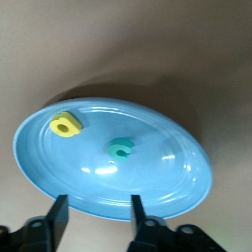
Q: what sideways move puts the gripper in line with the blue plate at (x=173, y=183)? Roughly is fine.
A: I'd say 8 centimeters right.
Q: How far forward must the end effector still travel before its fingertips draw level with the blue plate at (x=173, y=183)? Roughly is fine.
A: About 6 centimeters along the axis.
